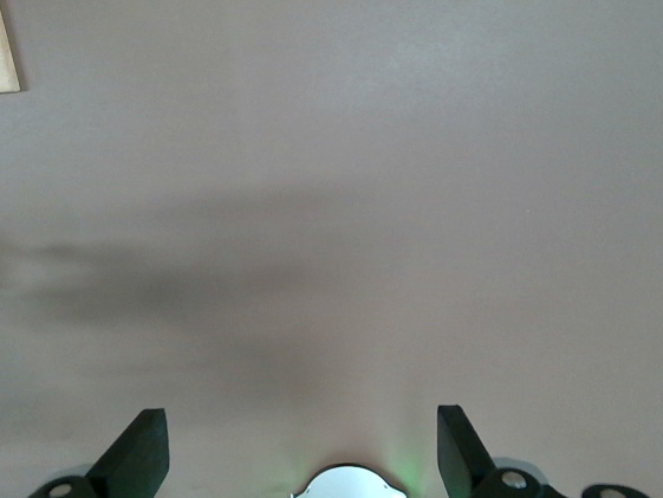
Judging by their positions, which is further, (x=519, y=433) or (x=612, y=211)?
(x=519, y=433)

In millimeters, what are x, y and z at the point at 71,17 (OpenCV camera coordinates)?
(-322, -287, 562)

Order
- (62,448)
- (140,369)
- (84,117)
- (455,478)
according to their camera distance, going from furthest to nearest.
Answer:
(62,448) → (140,369) → (84,117) → (455,478)

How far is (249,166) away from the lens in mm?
607

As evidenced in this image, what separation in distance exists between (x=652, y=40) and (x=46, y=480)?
1101 mm

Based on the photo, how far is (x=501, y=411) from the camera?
69.7cm

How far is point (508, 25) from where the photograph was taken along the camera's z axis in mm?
550

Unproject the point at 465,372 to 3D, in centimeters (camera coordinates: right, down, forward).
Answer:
(19.9, 18.4, 68.1)

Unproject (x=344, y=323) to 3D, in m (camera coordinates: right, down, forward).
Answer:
(0.019, 0.108, 0.665)

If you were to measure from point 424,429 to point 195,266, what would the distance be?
42.9 cm

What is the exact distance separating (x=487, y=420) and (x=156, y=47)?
2.313 feet

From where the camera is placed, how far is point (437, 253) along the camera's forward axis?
0.63 metres

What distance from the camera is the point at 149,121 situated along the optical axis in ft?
1.95

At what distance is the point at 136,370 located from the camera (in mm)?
698

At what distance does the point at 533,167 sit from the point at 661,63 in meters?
0.19

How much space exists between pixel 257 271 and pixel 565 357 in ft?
1.54

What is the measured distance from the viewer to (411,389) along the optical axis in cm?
69.2

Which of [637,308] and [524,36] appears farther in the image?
[637,308]

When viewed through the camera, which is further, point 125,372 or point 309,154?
point 125,372

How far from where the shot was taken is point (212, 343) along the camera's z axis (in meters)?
0.68

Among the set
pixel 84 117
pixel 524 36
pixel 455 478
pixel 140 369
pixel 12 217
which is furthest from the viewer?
pixel 140 369

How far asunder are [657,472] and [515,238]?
466mm

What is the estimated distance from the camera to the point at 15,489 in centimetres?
76.8
